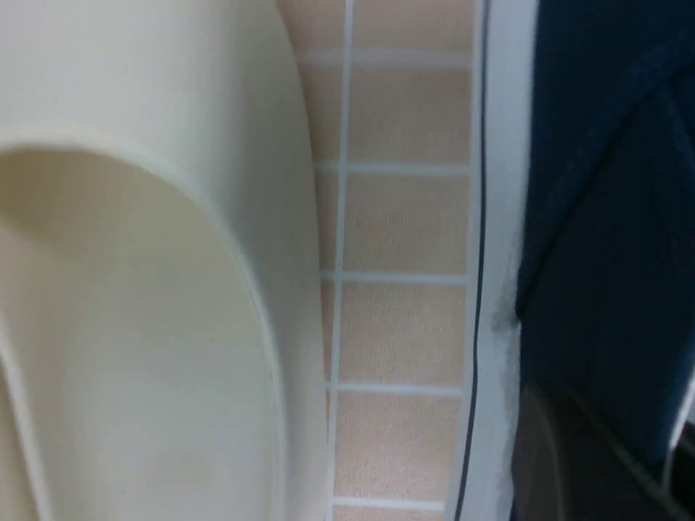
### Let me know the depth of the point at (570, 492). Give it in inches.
3.4

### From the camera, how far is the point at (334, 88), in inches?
9.1

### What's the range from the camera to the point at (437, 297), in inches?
9.0

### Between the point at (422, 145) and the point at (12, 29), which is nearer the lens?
point at (12, 29)

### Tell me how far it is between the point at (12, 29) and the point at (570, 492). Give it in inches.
6.4

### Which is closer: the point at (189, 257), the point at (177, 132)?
point at (177, 132)

